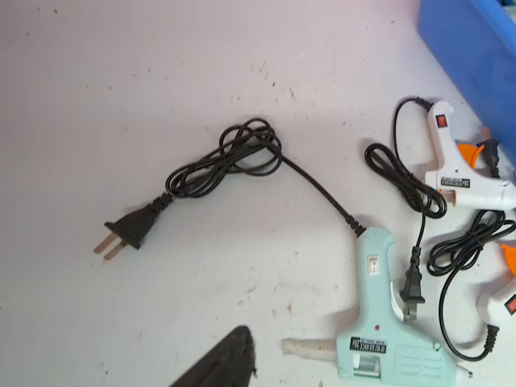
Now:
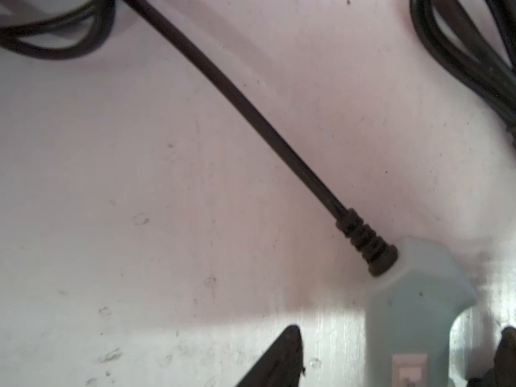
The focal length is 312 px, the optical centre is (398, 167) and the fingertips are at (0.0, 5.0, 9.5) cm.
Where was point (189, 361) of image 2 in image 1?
[283, 290]
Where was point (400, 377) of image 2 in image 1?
[369, 263]
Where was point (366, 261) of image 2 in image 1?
[354, 232]
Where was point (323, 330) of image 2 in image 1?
[338, 272]
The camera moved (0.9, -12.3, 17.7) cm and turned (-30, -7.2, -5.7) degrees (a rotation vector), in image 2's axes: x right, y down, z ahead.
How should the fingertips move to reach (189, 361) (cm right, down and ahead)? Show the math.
Same point in image 1: (283, 290)
Lens distortion: small
Corrected for the turn = (283, 290) rotated by (30, 7.2, 5.7) degrees = (328, 110)
Shift in y = 110 − 361 = -251 px
Pixels from centre = 110 − 167 = -57 px
Depth = (focal length × move down − pixels from centre × move ahead) ÷ shift = (312 × (-12.3) − (-57) × 17.7) ÷ (-251) = (-3837.6 − (-1008.9)) ÷ (-251) = -2828.7 ÷ (-251) = 11.3 cm
Right of the camera ≈ -7.6 cm
Down from the camera ≈ 6.6 cm
Offset = (right, down, depth) − fingertips = (-7.6, 6.6, 11.3) − (0.0, 5.0, 9.5) = (-7.6, 1.6, 1.8) cm
Is that point where the fingertips would close? no
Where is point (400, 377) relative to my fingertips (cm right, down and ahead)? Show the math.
Same point in image 1: (369, 263)
Lens distortion: small
Corrected for the turn = (369, 263) rotated by (30, 7.2, 5.7) degrees = (408, 94)
Shift in y = 94 − 377 = -283 px
Pixels from centre = 94 − 167 = -73 px
Depth = (focal length × move down − pixels from centre × move ahead) ÷ shift = (312 × (-12.3) − (-73) × 17.7) ÷ (-283) = (-3837.6 − (-1292.1)) ÷ (-283) = -2545.5 ÷ (-283) = 9.0 cm
Right of the camera ≈ 0.0 cm
Down from the camera ≈ 5.7 cm
Offset = (right, down, depth) − fingertips = (0.0, 5.7, 9.0) − (0.0, 5.0, 9.5) = (0.0, 0.7, -0.5) cm
Is that point where the fingertips would close? yes
